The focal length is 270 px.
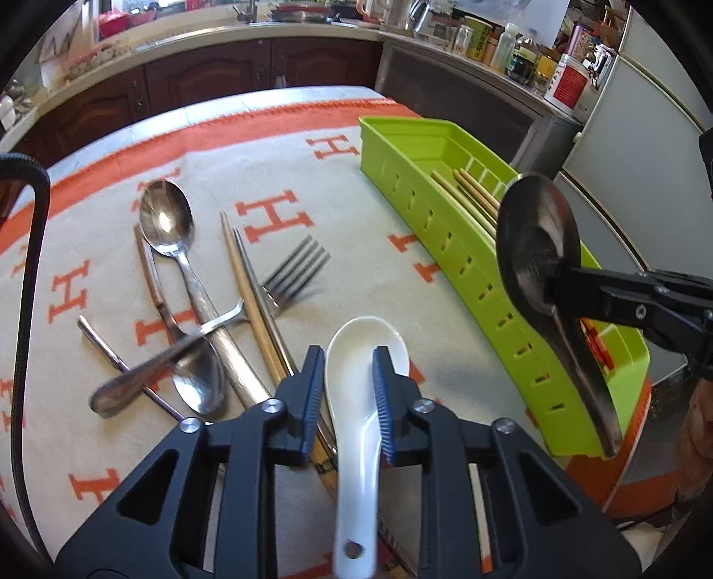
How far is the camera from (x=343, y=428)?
0.374 feet

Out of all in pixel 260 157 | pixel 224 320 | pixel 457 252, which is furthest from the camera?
pixel 260 157

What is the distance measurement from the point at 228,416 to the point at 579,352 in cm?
15.2

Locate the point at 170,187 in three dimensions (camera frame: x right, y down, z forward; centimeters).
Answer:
(-12.7, -6.5, 15.7)

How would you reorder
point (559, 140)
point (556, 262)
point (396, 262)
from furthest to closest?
point (559, 140) > point (396, 262) > point (556, 262)

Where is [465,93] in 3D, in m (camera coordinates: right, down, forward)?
(0.295, -0.472, 0.535)

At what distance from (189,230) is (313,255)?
0.285 feet

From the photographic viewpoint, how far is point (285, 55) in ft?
1.94

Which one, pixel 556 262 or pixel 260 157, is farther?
pixel 260 157

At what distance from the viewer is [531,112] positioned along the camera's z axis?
0.41 m

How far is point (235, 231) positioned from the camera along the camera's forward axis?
0.553ft

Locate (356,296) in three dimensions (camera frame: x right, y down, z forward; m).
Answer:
(0.004, 0.010, 0.157)

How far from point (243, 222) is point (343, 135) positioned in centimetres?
16.7

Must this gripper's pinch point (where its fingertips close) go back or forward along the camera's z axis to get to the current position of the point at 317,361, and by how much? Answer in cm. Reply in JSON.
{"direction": "back", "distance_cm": 2.4}

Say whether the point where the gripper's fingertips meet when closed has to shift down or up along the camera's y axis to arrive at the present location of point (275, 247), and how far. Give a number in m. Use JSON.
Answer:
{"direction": "up", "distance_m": 0.055}

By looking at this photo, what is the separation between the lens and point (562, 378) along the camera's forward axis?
10.0 cm

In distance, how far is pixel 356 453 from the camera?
103 mm

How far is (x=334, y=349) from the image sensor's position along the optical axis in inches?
5.06

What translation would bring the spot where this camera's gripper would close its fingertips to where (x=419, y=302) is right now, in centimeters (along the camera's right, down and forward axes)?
(4.2, -2.1, 3.1)

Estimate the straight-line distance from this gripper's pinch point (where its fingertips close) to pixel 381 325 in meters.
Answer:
0.02

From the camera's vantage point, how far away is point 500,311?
0.446 ft

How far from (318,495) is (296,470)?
16 mm

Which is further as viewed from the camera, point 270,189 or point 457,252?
point 270,189

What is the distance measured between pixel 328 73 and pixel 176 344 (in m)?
0.92

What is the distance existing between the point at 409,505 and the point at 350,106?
1.408 feet

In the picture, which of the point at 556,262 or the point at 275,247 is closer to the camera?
the point at 556,262

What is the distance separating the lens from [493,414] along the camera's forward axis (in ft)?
0.41
